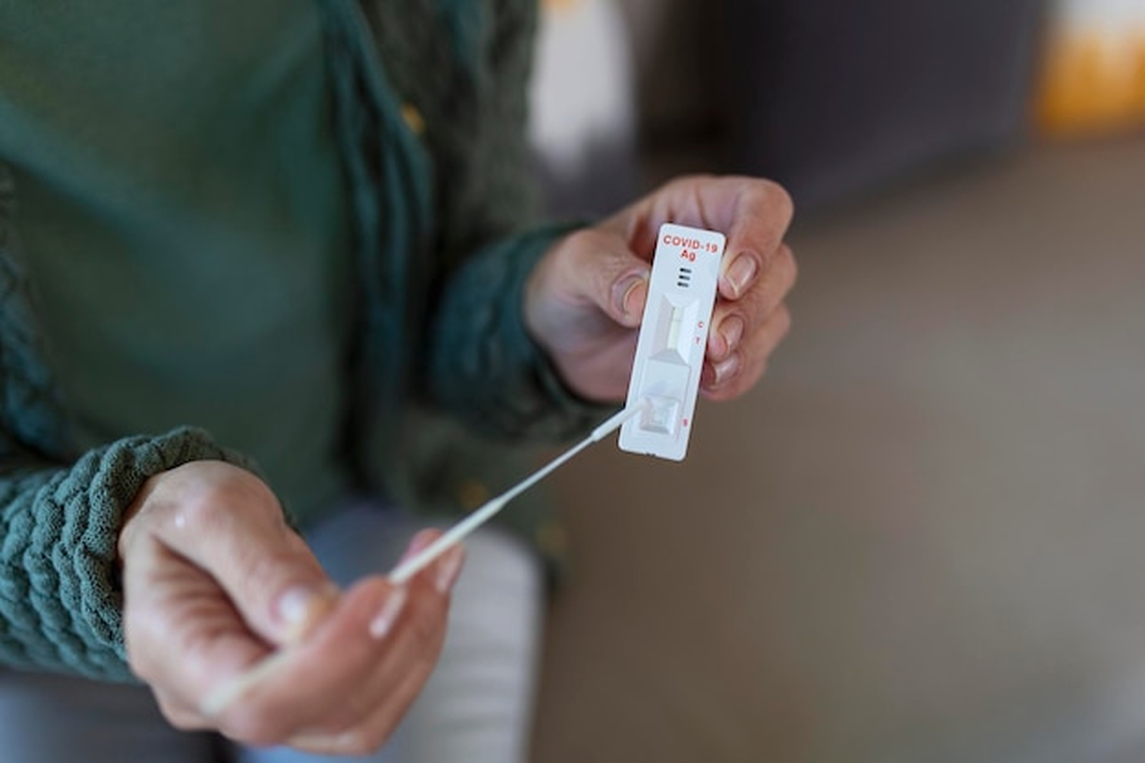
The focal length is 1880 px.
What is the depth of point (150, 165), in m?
0.659
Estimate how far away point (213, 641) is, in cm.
49.5
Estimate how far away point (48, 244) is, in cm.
65.0
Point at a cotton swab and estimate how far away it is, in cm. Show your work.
Position in the image: (423, 558)
Edges: (203, 712), (642, 401)
Apparent size = √((642 − 203)² + (712 − 401)²) = 538 px
Real size ≈ 14.0 cm
Distance = focal length × real size ÷ apparent size = 1880 × 14.0 ÷ 538 = 48.9 cm
